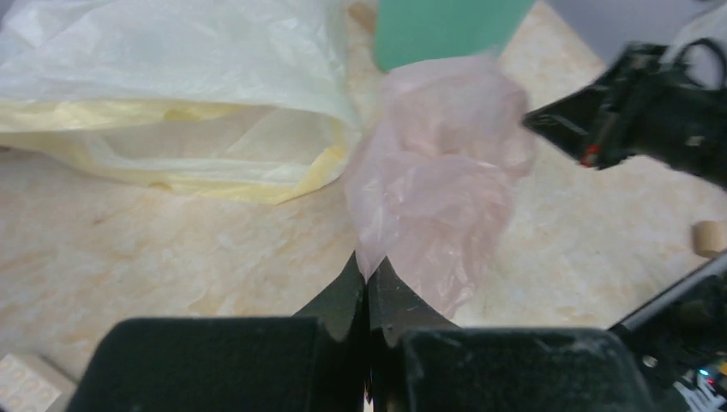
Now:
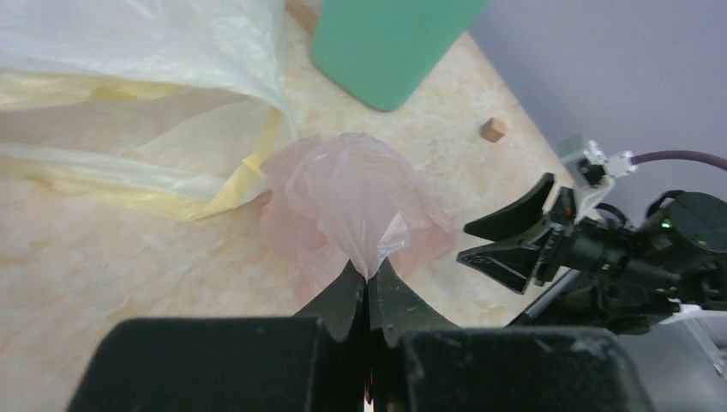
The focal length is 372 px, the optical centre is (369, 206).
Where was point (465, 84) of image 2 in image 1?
[547, 67]
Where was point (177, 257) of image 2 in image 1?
[247, 255]
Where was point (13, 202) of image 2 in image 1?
[124, 208]
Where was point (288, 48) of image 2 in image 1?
[352, 53]
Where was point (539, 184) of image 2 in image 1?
moved
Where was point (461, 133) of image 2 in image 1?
hidden
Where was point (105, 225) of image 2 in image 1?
[190, 226]
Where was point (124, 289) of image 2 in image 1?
[203, 283]
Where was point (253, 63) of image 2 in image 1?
[305, 71]
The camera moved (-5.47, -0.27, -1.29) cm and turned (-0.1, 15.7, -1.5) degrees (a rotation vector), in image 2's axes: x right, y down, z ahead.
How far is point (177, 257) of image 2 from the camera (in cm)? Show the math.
In image 1: (247, 255)
Lens distortion: small
Corrected for the turn = (247, 255) rotated by (0.1, -15.7, 1.5) degrees = (118, 256)
Parallax in x = 118 − 177 = -59 px
Pixels from centre = 118 − 369 = -251 px
Depth = (focal length × move right − pixels from centre × move ahead) / parallax = (372 × (-5.47) − (-251) × (-1.29)) / (-59) = (-2034.84 − 323.79) / (-59) = -2358.63 / (-59) = 40.0 cm
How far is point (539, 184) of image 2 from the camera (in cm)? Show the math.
In image 1: it moved, so can't triangulate
Estimated depth ≈ 41.5 cm
